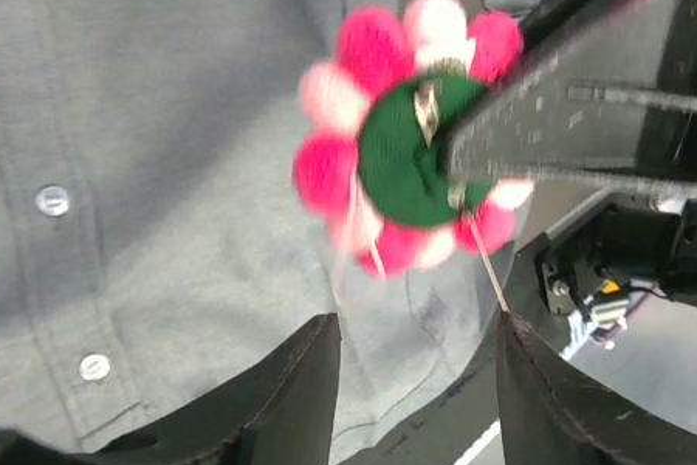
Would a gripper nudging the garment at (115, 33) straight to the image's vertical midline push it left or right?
right
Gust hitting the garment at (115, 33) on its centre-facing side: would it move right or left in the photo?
left
